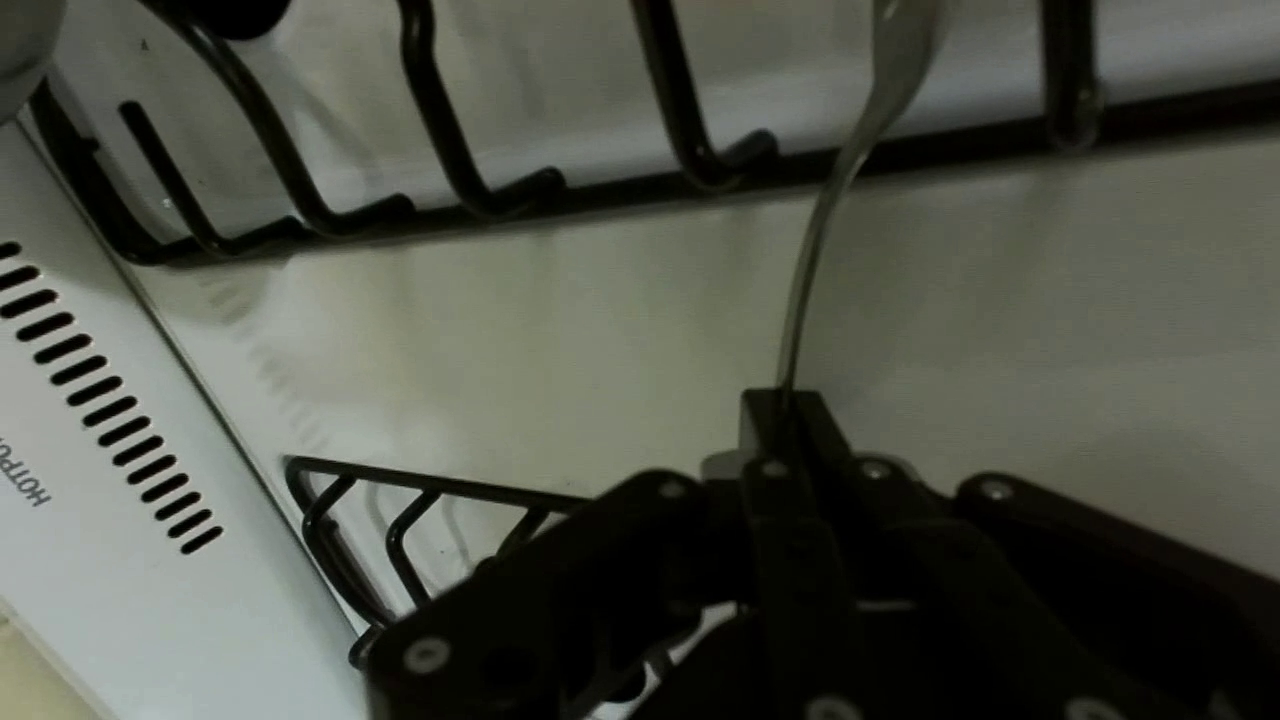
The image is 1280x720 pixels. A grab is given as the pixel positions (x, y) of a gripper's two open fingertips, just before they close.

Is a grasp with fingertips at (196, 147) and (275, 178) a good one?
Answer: Yes

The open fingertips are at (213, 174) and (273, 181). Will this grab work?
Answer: Yes

